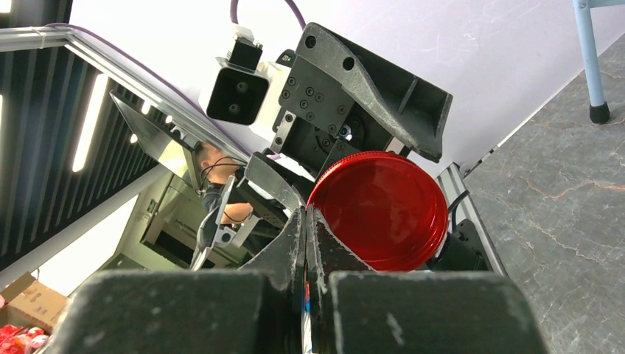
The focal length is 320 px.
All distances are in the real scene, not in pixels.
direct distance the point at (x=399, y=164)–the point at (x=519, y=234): 15 in
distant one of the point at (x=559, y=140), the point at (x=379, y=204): the point at (x=559, y=140)
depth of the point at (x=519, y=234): 17 in
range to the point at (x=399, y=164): 6 in
